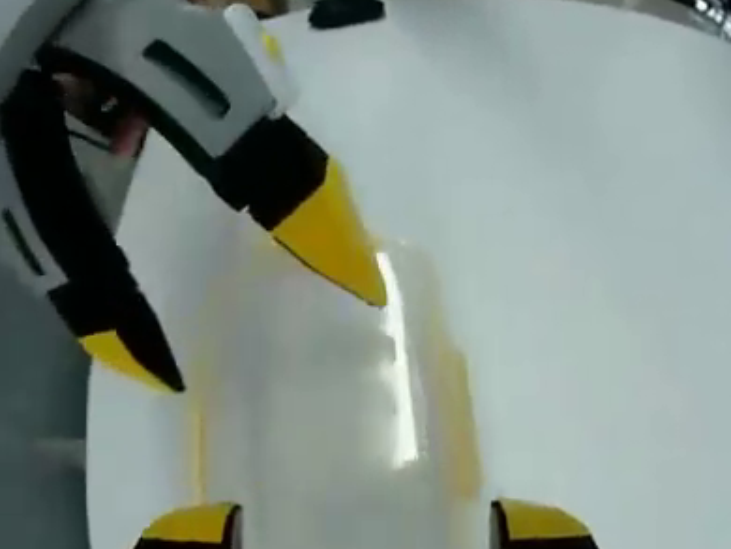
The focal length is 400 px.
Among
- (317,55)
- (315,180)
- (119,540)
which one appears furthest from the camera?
(317,55)

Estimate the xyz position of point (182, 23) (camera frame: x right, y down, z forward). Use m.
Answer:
(-0.039, -0.056, 0.067)

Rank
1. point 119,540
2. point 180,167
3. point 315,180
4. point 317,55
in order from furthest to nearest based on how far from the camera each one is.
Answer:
point 317,55, point 180,167, point 119,540, point 315,180

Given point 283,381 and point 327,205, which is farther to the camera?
point 283,381

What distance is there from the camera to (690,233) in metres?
0.247

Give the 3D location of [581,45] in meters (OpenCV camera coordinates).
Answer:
(0.278, -0.306, 0.397)

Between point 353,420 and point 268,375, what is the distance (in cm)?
5.9

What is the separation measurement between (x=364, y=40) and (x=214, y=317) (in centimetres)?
36.8

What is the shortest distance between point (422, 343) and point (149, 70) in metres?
0.200

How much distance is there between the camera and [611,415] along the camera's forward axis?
0.193 m

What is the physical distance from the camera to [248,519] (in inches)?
7.40

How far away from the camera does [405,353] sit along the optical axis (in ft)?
0.750

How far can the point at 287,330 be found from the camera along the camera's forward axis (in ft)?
0.801

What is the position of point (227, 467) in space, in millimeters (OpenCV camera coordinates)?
(-82, 113, 205)

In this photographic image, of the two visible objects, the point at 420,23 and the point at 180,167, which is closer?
the point at 180,167

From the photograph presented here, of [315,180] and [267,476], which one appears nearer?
[315,180]

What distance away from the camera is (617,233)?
0.832 feet

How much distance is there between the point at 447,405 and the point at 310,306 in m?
0.105

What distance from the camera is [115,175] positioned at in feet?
1.173

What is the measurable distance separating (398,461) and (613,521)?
136 millimetres

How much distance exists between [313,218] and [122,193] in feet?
1.160

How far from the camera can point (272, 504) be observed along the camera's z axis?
192 millimetres

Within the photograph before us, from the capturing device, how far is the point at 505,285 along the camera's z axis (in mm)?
243
